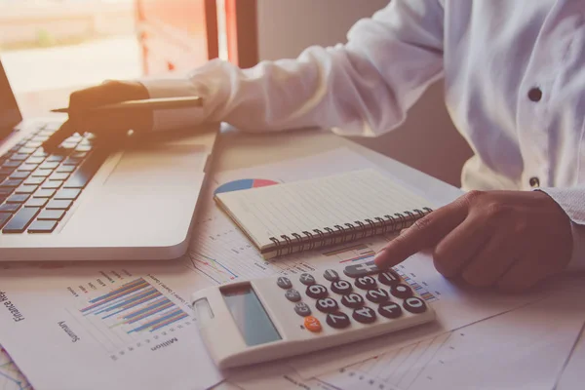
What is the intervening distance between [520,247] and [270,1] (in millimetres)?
1210

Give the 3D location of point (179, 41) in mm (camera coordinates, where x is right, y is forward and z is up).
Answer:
(-587, 2494, 800)

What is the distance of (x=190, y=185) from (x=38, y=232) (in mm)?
152

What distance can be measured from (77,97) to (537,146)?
58 cm

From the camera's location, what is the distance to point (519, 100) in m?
0.59

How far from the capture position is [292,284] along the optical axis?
13.4 inches

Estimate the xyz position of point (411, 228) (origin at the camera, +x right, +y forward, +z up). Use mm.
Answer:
(94, 376, -26)

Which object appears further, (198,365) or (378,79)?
(378,79)

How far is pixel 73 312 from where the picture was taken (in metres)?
0.33

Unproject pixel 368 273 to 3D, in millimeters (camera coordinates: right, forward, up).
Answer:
(56, 353, -58)

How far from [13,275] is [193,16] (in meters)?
1.88

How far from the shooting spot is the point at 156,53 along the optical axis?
310cm

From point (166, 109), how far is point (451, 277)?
442 millimetres

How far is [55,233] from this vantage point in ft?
1.30

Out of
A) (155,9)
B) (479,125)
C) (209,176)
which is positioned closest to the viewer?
(209,176)

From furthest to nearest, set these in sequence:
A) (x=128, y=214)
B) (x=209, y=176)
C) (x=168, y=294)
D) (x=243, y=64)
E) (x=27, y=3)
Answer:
(x=27, y=3)
(x=243, y=64)
(x=209, y=176)
(x=128, y=214)
(x=168, y=294)

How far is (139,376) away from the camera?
28 cm

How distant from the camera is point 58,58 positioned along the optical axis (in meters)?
4.30

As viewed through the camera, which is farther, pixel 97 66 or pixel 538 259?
pixel 97 66

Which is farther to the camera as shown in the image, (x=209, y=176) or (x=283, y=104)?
(x=283, y=104)

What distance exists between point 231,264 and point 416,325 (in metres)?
0.16

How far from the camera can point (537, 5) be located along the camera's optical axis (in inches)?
22.8

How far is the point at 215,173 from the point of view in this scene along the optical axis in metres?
0.58
